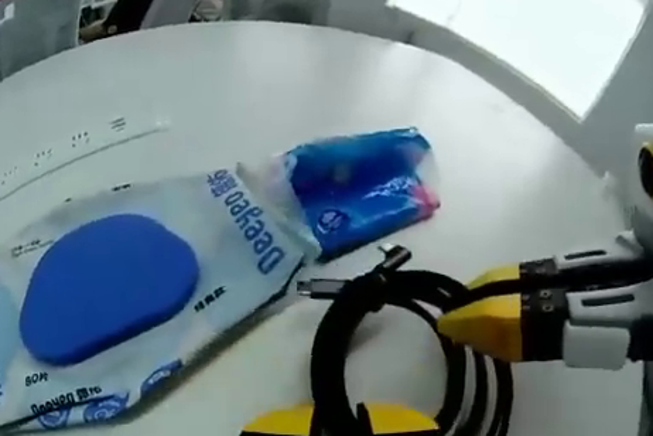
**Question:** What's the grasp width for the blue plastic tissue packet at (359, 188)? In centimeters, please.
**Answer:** 8

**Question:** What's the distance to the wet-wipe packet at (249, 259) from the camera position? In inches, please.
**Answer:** 6

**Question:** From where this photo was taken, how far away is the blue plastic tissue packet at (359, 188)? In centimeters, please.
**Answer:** 22

